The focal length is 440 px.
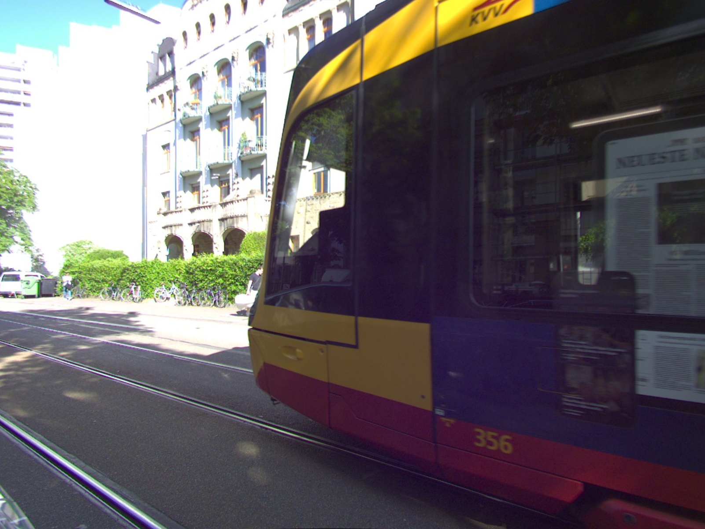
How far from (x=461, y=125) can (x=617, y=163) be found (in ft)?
2.75

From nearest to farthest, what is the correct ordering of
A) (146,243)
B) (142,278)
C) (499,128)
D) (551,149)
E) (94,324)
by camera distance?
(551,149) < (499,128) < (94,324) < (142,278) < (146,243)

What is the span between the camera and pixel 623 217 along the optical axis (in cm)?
200

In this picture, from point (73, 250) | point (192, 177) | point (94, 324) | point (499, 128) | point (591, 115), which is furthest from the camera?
point (73, 250)

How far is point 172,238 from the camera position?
27719 millimetres

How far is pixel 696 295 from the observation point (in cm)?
225

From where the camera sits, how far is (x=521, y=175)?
239 cm

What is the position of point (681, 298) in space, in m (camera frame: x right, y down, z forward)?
(1.51, 0.15, 2.10)

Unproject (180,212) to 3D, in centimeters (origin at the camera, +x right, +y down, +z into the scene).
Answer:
(-1063, -313, 2665)

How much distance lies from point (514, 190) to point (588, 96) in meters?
0.53

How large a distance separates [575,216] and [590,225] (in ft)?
0.26

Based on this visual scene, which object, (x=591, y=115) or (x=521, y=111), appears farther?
(x=521, y=111)

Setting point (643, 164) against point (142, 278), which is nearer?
point (643, 164)

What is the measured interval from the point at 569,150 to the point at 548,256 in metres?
0.50

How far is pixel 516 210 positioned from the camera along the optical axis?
2304mm

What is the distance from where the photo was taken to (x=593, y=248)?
210 cm

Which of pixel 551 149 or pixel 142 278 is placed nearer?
pixel 551 149

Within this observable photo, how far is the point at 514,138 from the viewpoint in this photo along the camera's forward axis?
7.52 feet

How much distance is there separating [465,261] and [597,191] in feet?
2.46

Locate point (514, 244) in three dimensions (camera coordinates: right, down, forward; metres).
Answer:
(0.84, -0.10, 2.33)

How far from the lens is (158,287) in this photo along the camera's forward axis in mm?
21577

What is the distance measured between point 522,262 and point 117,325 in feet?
44.2

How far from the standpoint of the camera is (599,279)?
6.76 ft
